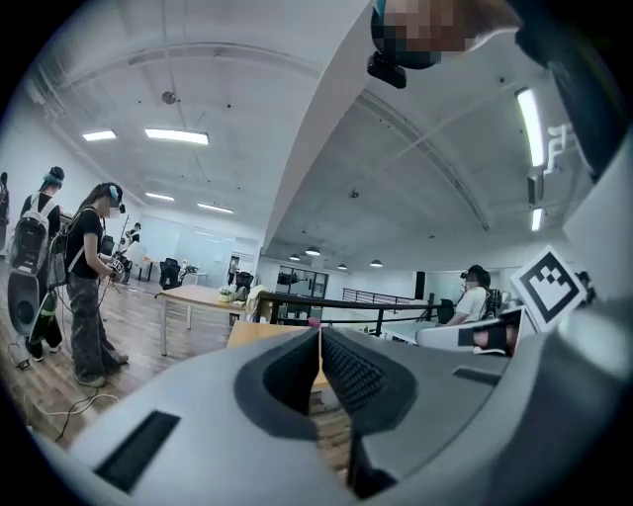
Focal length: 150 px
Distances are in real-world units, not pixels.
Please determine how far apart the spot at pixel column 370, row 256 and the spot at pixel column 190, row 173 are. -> Estimated: 7.52 m.
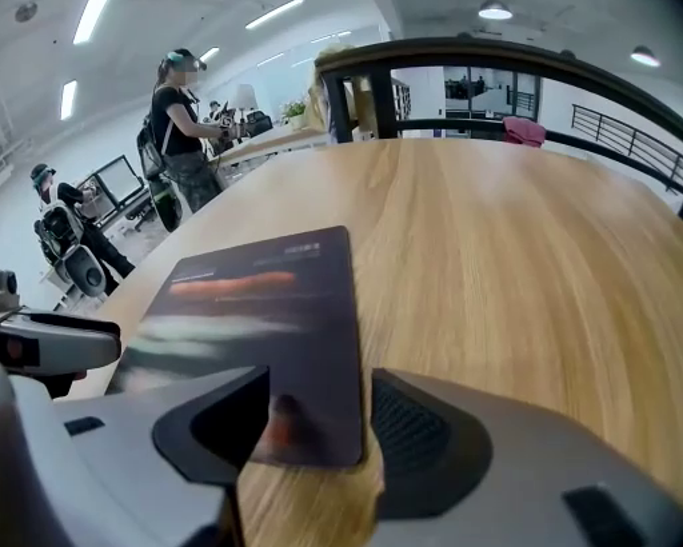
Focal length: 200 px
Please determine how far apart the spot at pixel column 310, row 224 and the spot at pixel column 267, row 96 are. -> Estimated: 5.64 m.
